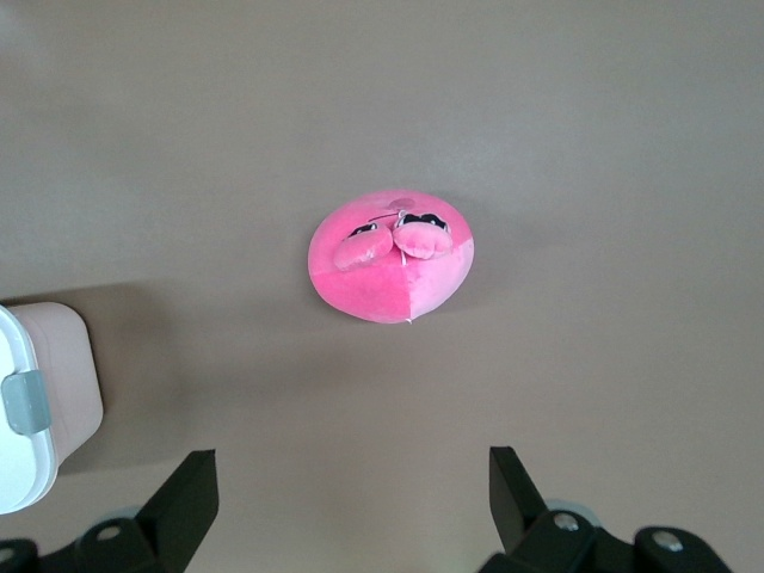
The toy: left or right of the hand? Right, as far as I can tell.
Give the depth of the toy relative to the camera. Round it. 0.45 m from the camera.
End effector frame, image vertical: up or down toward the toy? Go up to aim at the toy.
